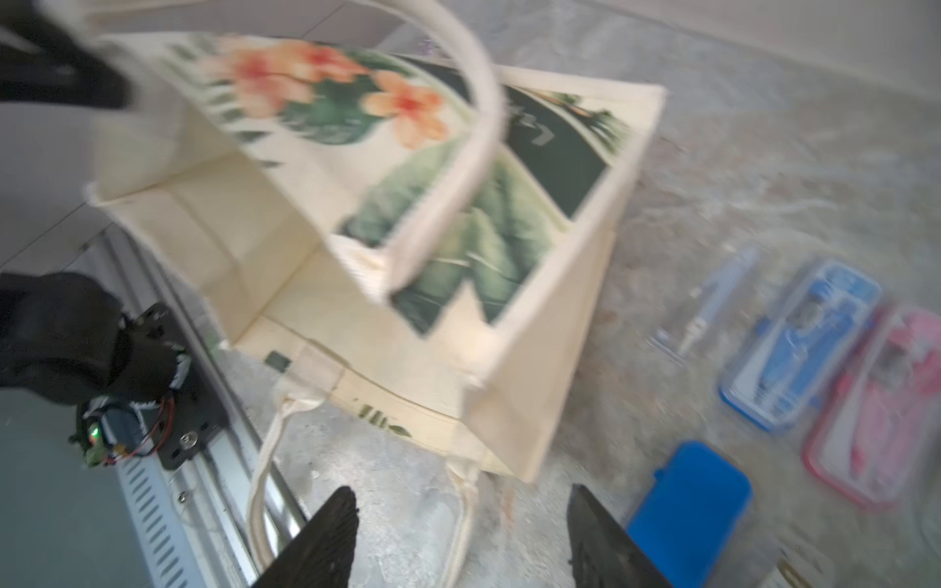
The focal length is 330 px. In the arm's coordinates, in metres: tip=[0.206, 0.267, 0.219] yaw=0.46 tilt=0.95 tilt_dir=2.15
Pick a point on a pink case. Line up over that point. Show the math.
Pink case: pixel (844, 458)
Where the gripper would land: (501, 491)
Offset right in the image ~ 0.249 m
Offset up in the image ~ 0.021 m
Image right, in the arm's axes = (cos(yaw), sin(yaw)) = (cos(0.46), sin(0.46)) = (0.896, 0.444)
Image up, in the arm's axes = (-sin(yaw), cos(yaw)) = (-0.444, 0.896)
Move = offset right * image right + offset up * image up = 0.249 * (0.896, 0.444) + 0.021 * (-0.444, 0.896) = (0.214, 0.129) m
Target = tip + move = (0.206, 0.267) + (0.214, 0.129) = (0.420, 0.396) m
Distance to move = sqrt(0.214**2 + 0.129**2) = 0.250 m
Lined up to begin with (within 0.02 m)? 0.250 >= 0.02, so no
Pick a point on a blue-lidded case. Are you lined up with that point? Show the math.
Blue-lidded case: pixel (795, 350)
Where the gripper would land: (501, 491)
Offset right in the image ~ 0.241 m
Offset up in the image ~ 0.095 m
Image right, in the arm's axes = (cos(yaw), sin(yaw)) = (cos(0.46), sin(0.46)) = (0.896, 0.444)
Image up, in the arm's axes = (-sin(yaw), cos(yaw)) = (-0.444, 0.896)
Move = offset right * image right + offset up * image up = 0.241 * (0.896, 0.444) + 0.095 * (-0.444, 0.896) = (0.174, 0.192) m
Target = tip + move = (0.206, 0.267) + (0.174, 0.192) = (0.380, 0.459) m
Distance to move = sqrt(0.174**2 + 0.192**2) = 0.259 m
Lined up (within 0.02 m)? 0.259 >= 0.02, so no
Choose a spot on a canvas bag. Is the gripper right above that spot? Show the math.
Canvas bag: pixel (279, 156)
Where the gripper would land: (501, 491)
Offset right in the image ~ -0.072 m
Offset up in the image ~ 0.115 m
Image right, in the arm's axes = (cos(yaw), sin(yaw)) = (cos(0.46), sin(0.46)) = (0.896, 0.444)
Image up, in the arm's axes = (-sin(yaw), cos(yaw)) = (-0.444, 0.896)
Move = offset right * image right + offset up * image up = -0.072 * (0.896, 0.444) + 0.115 * (-0.444, 0.896) = (-0.116, 0.071) m
Target = tip + move = (0.206, 0.267) + (-0.116, 0.071) = (0.090, 0.338) m
Distance to move = sqrt((-0.116)**2 + 0.071**2) = 0.136 m
Lined up (within 0.02 m)? 0.136 >= 0.02, so no
